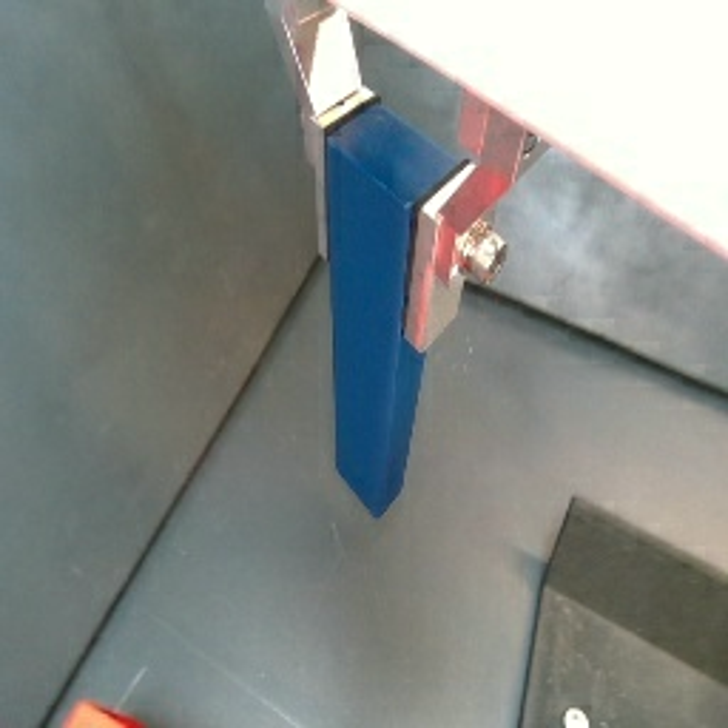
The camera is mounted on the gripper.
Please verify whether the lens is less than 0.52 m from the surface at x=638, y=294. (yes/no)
yes

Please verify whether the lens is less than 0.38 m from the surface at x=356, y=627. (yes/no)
yes

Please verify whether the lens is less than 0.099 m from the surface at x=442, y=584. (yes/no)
no

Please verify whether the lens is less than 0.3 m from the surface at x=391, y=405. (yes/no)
yes

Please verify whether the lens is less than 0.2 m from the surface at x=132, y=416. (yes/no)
no

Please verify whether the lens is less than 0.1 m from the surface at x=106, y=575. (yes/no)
no

